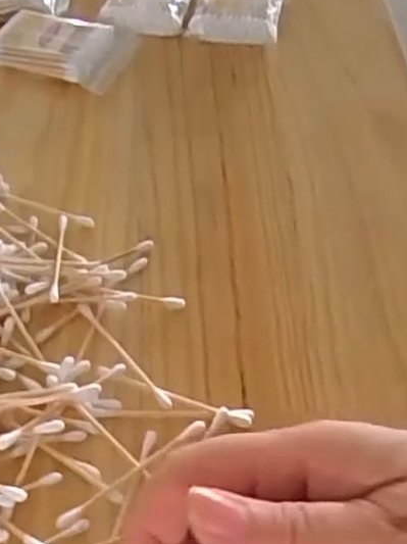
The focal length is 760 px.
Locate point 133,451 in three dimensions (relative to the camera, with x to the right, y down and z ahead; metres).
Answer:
(-0.030, 0.076, 0.319)

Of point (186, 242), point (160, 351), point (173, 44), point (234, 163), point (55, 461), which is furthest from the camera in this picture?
point (173, 44)

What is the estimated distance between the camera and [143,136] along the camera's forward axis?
453 mm

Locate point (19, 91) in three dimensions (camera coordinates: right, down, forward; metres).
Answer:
(-0.119, -0.117, 0.478)

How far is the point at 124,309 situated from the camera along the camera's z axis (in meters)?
0.362

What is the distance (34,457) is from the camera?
309 mm

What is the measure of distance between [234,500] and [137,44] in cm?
37.6

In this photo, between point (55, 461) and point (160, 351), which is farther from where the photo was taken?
point (160, 351)

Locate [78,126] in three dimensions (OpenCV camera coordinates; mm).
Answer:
(-77, -89, 455)

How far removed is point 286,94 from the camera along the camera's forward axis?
0.485 m

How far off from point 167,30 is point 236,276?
0.737 feet

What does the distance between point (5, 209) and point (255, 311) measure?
0.487 feet

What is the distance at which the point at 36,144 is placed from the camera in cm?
44.2

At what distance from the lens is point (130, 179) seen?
1.402 ft

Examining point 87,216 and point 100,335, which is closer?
point 100,335

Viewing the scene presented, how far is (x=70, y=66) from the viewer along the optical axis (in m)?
0.487

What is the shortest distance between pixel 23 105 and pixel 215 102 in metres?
0.122

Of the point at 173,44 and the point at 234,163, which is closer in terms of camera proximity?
the point at 234,163

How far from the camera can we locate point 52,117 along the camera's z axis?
0.461 metres

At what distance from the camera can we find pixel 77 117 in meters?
0.460

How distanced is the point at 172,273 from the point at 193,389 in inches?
2.74

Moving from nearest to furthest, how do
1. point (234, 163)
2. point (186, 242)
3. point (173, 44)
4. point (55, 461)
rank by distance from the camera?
1. point (55, 461)
2. point (186, 242)
3. point (234, 163)
4. point (173, 44)

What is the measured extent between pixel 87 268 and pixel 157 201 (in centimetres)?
6.4
